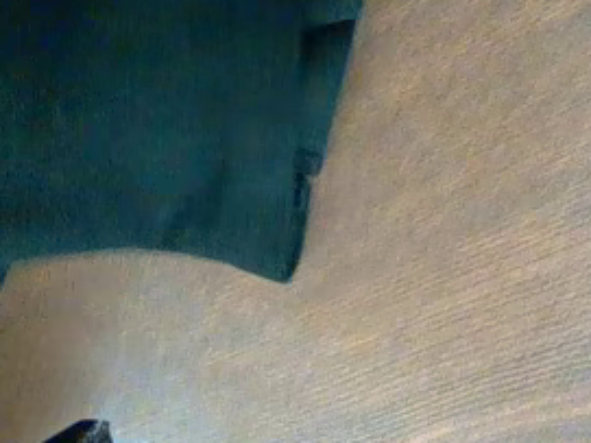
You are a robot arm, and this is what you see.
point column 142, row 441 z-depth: 30.3 centimetres
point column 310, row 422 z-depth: 27.1 centimetres
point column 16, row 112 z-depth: 26.5 centimetres
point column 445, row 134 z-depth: 22.0 centimetres
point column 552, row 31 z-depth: 19.9 centimetres
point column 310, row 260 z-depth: 25.1 centimetres
